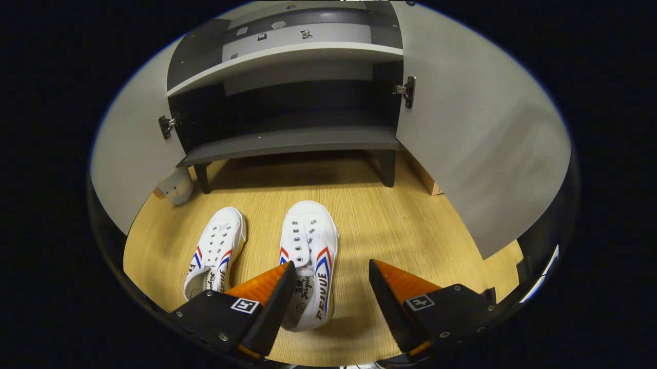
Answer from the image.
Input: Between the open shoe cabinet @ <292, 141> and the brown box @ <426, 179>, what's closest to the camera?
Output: open shoe cabinet
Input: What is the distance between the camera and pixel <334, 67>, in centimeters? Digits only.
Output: 37.2
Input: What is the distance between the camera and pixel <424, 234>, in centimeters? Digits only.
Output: 24.5
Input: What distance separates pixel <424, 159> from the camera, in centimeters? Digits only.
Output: 19.1
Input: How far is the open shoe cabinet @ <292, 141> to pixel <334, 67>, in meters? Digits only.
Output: 0.350
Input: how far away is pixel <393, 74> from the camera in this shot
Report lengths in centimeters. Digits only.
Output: 21.7
